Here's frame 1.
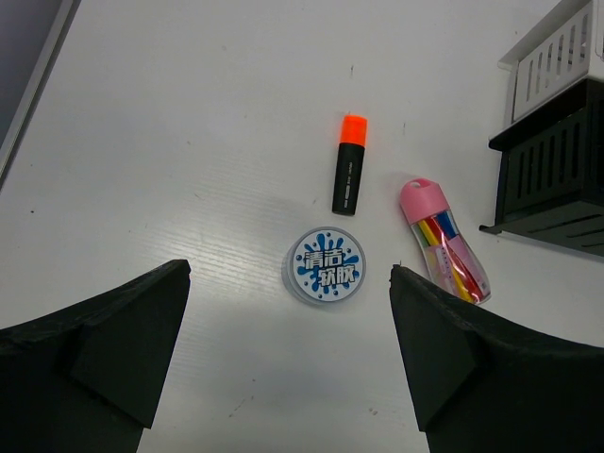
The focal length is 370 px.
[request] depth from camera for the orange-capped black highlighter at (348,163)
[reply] 37.7 centimeters
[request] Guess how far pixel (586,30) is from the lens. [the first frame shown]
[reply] 32.0 centimeters
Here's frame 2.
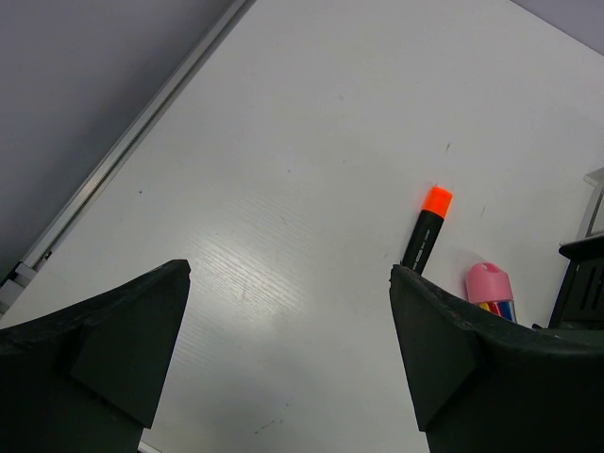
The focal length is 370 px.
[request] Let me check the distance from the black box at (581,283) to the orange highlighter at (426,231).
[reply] 17.3 centimeters
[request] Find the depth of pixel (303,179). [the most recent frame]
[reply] 41.0 centimeters
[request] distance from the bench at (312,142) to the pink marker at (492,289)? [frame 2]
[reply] 24.5 centimeters
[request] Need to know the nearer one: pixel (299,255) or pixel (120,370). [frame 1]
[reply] pixel (120,370)
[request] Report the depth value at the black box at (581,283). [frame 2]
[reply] 39.0 centimeters
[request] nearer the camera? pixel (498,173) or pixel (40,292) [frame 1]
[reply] pixel (40,292)
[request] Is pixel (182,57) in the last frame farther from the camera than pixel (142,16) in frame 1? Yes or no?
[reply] yes
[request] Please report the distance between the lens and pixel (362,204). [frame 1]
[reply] 38.7 centimeters
